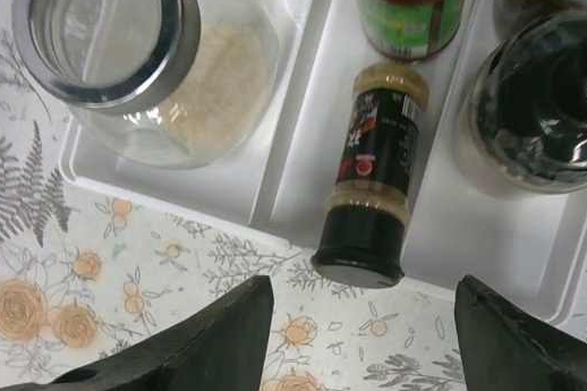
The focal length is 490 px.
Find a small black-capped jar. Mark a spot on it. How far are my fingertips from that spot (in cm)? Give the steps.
Where the fingertips would meet: pixel (361, 287), depth ≈ 14.9 cm
Small black-capped jar: pixel (367, 204), depth ≈ 21.4 cm
Forward = object depth − fingertip depth = 21.4 − 14.9 = 6.5 cm
Right of the fingertips ≈ 0.2 cm
Down from the fingertips ≈ -2.8 cm
Distance = √(forward² + right² + down²) = √(6.5² + 0.2² + (-2.8)²) = 7.1 cm
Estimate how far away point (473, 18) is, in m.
0.270
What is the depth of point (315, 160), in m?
0.284
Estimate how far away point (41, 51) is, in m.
0.184
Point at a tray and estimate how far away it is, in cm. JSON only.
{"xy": [504, 240], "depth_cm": 27.3}
